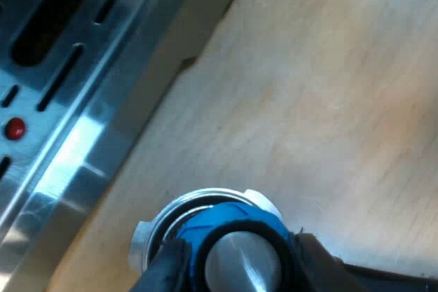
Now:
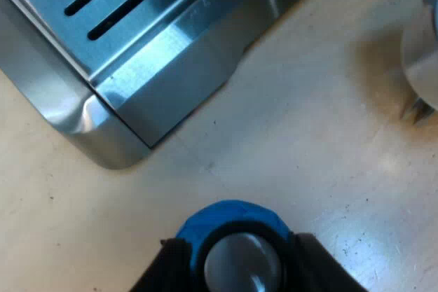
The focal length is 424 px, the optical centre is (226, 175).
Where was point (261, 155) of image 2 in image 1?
out of view
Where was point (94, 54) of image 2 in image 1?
out of view
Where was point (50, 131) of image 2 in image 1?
out of view
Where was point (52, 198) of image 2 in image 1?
out of view
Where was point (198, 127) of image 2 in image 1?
out of view
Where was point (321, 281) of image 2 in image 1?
on the gripper
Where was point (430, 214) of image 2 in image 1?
out of view
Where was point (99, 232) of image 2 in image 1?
out of view
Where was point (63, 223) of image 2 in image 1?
out of view
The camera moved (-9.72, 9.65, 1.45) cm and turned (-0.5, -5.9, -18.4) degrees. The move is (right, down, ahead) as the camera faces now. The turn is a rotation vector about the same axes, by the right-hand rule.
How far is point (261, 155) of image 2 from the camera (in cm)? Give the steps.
Same point in image 1: out of view, so can't triangulate
Depth ≈ 21.7 cm
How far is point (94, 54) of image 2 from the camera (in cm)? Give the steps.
Same point in image 1: out of view, so can't triangulate
Depth ≈ 17.2 cm
